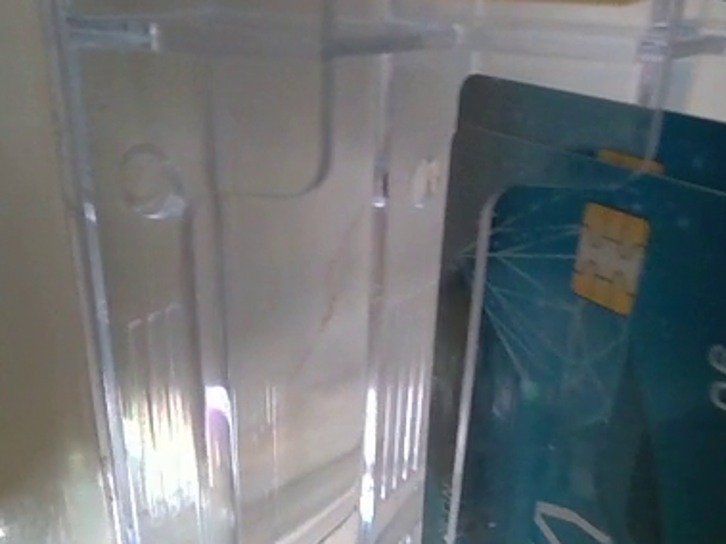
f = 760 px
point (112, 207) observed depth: 3.4 inches.
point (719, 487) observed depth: 3.4 inches.
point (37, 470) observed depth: 3.4 inches.
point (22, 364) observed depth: 3.2 inches.
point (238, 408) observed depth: 4.5 inches.
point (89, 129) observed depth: 3.2 inches.
